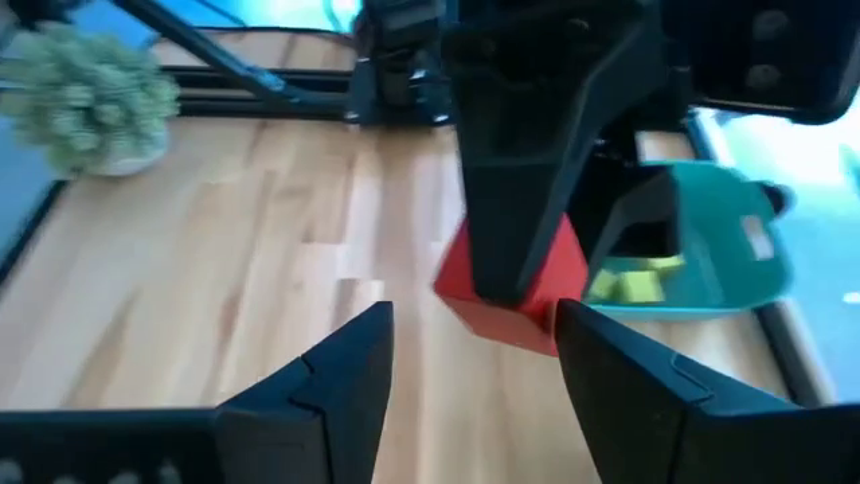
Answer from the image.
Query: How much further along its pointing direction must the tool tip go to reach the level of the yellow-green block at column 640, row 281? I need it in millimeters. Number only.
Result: 268
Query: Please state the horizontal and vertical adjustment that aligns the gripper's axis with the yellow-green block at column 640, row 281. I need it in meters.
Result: 0.175 right, 0.118 down
